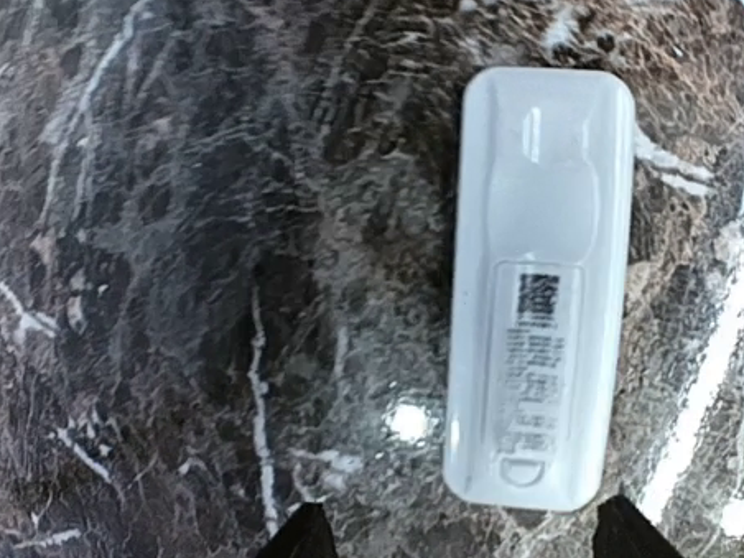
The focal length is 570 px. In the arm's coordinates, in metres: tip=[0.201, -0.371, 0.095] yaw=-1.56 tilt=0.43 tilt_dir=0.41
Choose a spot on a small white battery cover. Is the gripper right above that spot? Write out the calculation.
Small white battery cover: at (548, 134)
Spot straight below the gripper: (501, 414)
Gap right in the image ≈ 0.013 m
Gap up in the image ≈ 0.077 m
Image right, in the arm's axes = (cos(yaw), sin(yaw)) = (cos(-1.56), sin(-1.56)) = (0.011, -1.000)
Image up, in the arm's axes = (-sin(yaw), cos(yaw)) = (1.000, 0.011)
Move = gap right × image right + gap up × image up = 0.013 × (0.011, -1.000) + 0.077 × (1.000, 0.011) = (0.077, -0.012) m
New position = tip + move = (0.201, -0.371) + (0.077, -0.012) = (0.278, -0.383) m
Length of the move = √(0.077² + (-0.012)²) = 0.078 m
Lined up (within 0.02 m)? 0.078 ≥ 0.02, so no
